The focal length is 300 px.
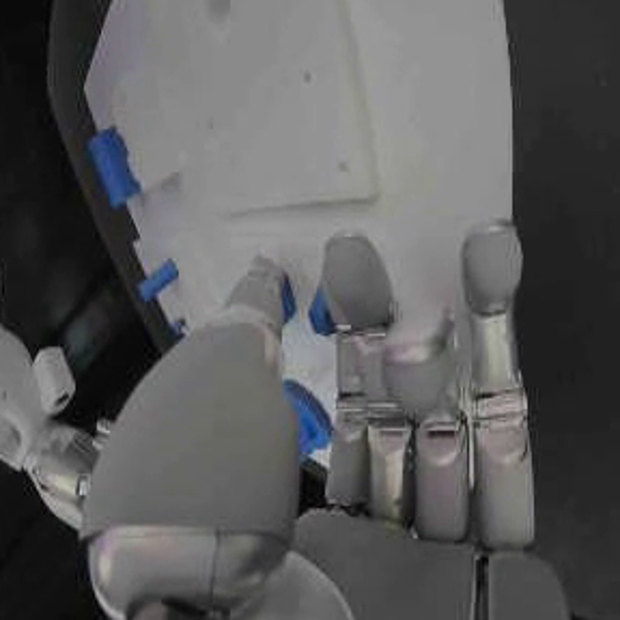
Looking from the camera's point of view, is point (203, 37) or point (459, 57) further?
point (203, 37)

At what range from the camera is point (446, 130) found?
88mm

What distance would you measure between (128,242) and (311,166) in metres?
0.417

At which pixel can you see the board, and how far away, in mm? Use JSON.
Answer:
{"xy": [341, 67], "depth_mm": 93}

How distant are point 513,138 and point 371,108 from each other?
0.168 ft

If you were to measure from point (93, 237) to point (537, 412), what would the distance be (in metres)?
1.332

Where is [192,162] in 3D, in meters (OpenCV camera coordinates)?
(-0.078, -0.080, 0.181)

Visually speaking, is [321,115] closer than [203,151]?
Yes

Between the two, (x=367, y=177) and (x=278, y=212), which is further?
(x=278, y=212)

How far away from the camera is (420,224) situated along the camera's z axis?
111mm

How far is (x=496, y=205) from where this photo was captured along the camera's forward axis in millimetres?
89

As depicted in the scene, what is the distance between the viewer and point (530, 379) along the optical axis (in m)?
0.108

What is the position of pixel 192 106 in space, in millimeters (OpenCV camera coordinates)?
(-68, -95, 150)

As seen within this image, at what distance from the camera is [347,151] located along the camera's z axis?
0.353 feet

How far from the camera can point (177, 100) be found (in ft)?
0.512

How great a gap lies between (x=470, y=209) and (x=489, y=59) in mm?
43

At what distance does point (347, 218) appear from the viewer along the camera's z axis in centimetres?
13.0

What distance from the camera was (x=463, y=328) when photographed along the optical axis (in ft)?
0.379
